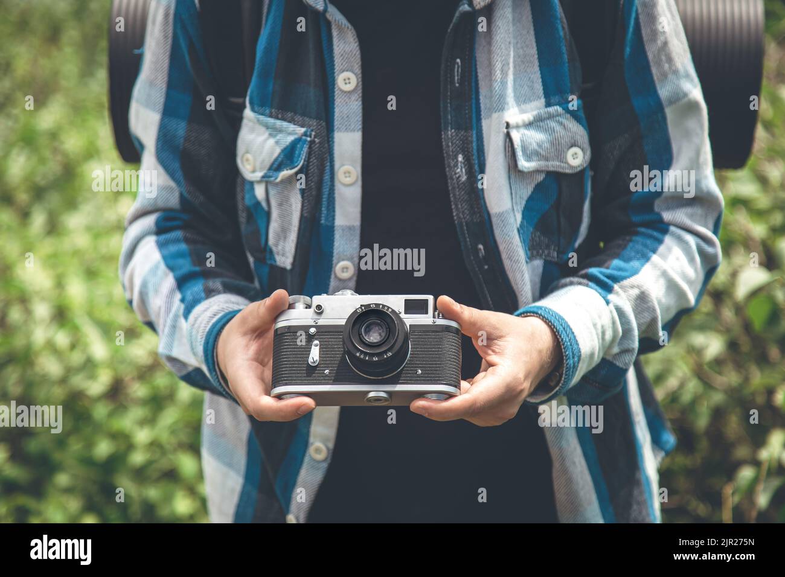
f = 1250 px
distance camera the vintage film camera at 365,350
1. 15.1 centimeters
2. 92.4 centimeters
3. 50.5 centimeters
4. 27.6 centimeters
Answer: 2
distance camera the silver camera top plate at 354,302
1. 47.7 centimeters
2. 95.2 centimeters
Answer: 2
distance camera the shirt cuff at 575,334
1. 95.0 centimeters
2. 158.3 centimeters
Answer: 1
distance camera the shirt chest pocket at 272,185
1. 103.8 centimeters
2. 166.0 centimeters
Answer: 1
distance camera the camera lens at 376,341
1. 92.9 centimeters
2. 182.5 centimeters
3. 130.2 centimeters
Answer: 1
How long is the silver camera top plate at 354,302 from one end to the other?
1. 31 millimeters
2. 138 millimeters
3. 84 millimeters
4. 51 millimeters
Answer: 2
